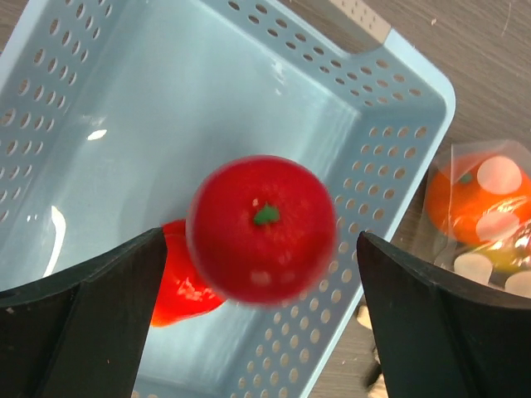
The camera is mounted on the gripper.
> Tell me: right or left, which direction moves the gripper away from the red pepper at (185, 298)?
right
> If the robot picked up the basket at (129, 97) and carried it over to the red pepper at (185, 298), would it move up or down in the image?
down
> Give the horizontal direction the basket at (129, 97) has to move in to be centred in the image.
right
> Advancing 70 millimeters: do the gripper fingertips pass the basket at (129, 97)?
No
